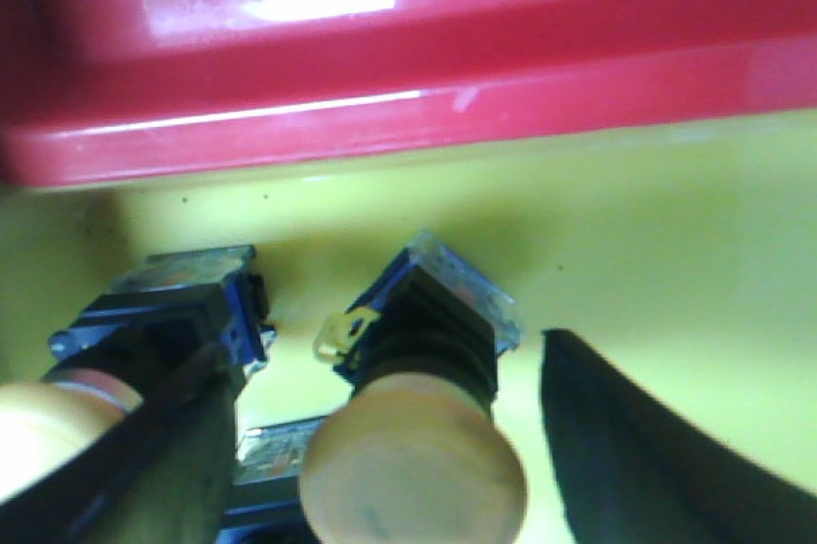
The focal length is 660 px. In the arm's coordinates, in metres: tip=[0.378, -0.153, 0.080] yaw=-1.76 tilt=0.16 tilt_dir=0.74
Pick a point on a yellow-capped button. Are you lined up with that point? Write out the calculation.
Yellow-capped button: pixel (415, 447)
Going straight down, the gripper lands at: (397, 391)
Error right in the image ≈ 0.004 m
Error up in the image ≈ -0.002 m
Image right, in the arm's axes = (cos(yaw), sin(yaw)) = (cos(-1.76), sin(-1.76)) = (-0.188, -0.982)
Image up, in the arm's axes = (-sin(yaw), cos(yaw)) = (0.982, -0.188)
Move = error right · image right + error up · image up = 0.004 · (-0.188, -0.982) + (-0.002) · (0.982, -0.188) = (-0.003, -0.004) m
Target = tip + move = (0.378, -0.153) + (-0.003, -0.004) = (0.375, -0.157) m
Length of the move = √((-0.003)² + (-0.004)²) = 0.005 m
Lined up (within 0.02 m)? 0.005 < 0.02, so yes
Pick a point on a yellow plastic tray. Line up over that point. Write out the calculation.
Yellow plastic tray: pixel (655, 251)
Going straight down, the gripper lands at: (397, 391)
Error right in the image ≈ 0.058 m
Error up in the image ≈ 0.005 m
Image right, in the arm's axes = (cos(yaw), sin(yaw)) = (cos(-1.76), sin(-1.76)) = (-0.188, -0.982)
Image up, in the arm's axes = (-sin(yaw), cos(yaw)) = (0.982, -0.188)
Move = error right · image right + error up · image up = 0.058 · (-0.188, -0.982) + 0.005 · (0.982, -0.188) = (-0.006, -0.058) m
Target = tip + move = (0.378, -0.153) + (-0.006, -0.058) = (0.372, -0.211) m
Length of the move = √((-0.006)² + (-0.058)²) = 0.058 m
Already lined up (within 0.02 m)? 0.058 ≥ 0.02, so no
